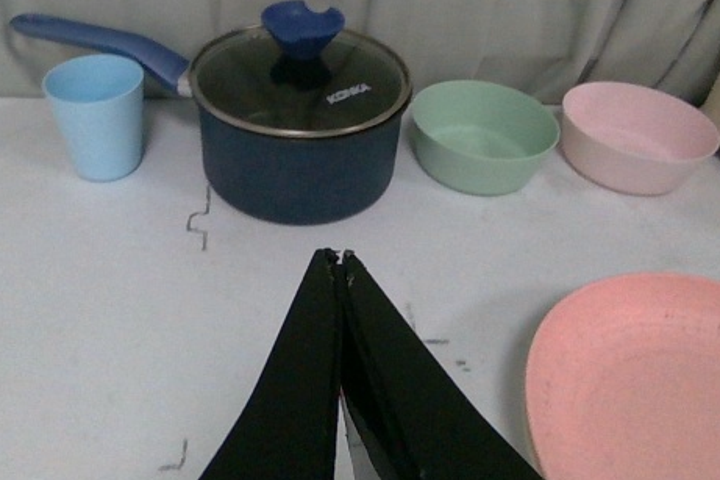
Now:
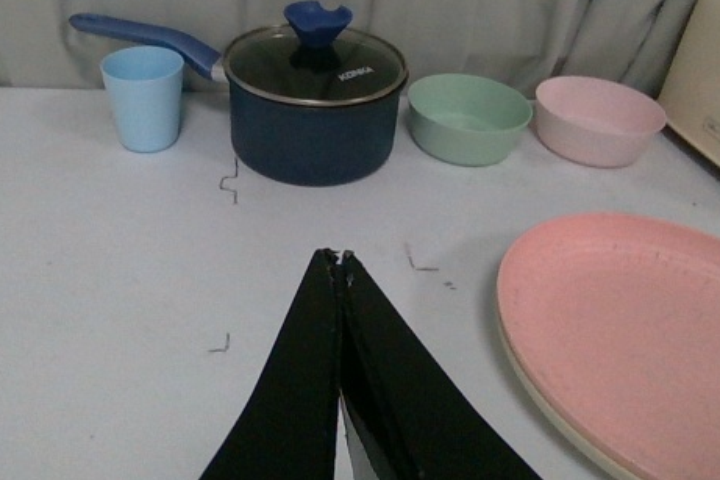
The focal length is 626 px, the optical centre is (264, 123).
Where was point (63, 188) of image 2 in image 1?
[0, 230]
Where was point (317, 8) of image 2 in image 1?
[303, 10]
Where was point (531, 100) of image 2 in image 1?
[557, 112]
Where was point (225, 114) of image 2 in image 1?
[196, 131]
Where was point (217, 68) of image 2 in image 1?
[184, 82]
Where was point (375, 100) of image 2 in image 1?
[372, 128]
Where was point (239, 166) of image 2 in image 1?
[211, 198]
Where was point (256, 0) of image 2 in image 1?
out of view
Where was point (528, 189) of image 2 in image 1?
[554, 227]
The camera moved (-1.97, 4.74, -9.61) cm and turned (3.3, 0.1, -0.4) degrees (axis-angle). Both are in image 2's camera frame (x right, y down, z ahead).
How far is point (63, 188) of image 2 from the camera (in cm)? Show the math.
In image 1: (0, 230)
Lens distortion: small
Corrected for the turn = (0, 230) rotated by (-3.3, -0.1, 0.4) degrees = (-5, 266)
Disparity in y = 266 - 188 = 78 px
Pixels from centre = 266 - 123 = 143 px
Depth = (focal length · move down - pixels from centre · move ahead) / disparity = (626 · 4.74 - 143 · (-9.61)) / 78 = (2967.24 - (-1374.23)) / 78 = 4341.47 / 78 = 55.7 cm
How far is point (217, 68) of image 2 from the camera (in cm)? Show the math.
In image 1: (184, 82)
Lens distortion: small
Corrected for the turn = (184, 82) rotated by (-3.3, -0.1, 0.4) degrees = (183, 118)
Disparity in y = 118 - 68 = 50 px
Pixels from centre = 118 - 123 = -5 px
Depth = (focal length · move down - pixels from centre · move ahead) / disparity = (626 · 4.74 - (-5) · (-9.61)) / 50 = (2967.24 - 48.05) / 50 = 2919.19 / 50 = 58.4 cm
